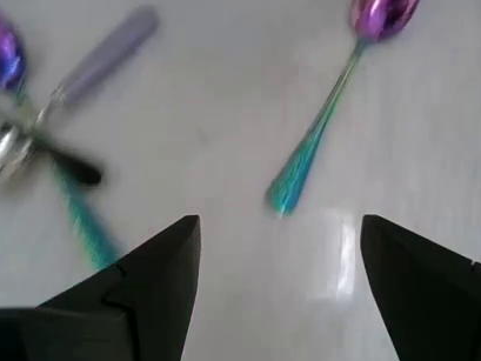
Input: I need the approach-axis distance from the fingertips to the silver spoon at pixel (0, 153).
Output: 11.9 centimetres.
Input: Is the silver spoon at pixel (0, 153) positioned to the left or right of the gripper in this frame?
Output: Left.
